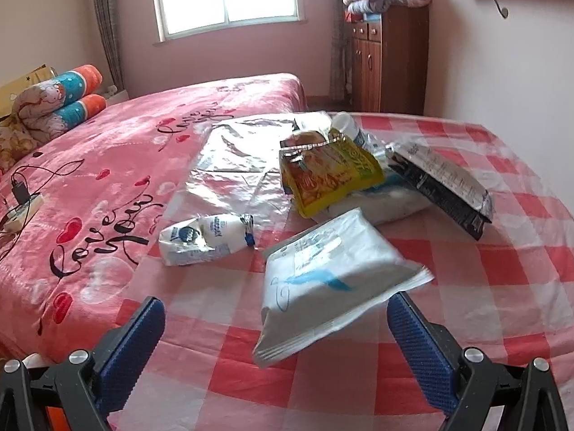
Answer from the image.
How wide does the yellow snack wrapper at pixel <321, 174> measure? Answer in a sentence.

Side to side, the width of the yellow snack wrapper at pixel <321, 174> is about 6.3 cm.

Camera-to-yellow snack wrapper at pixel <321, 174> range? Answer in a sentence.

From the lens, the yellow snack wrapper at pixel <321, 174> is about 26.7 cm away.

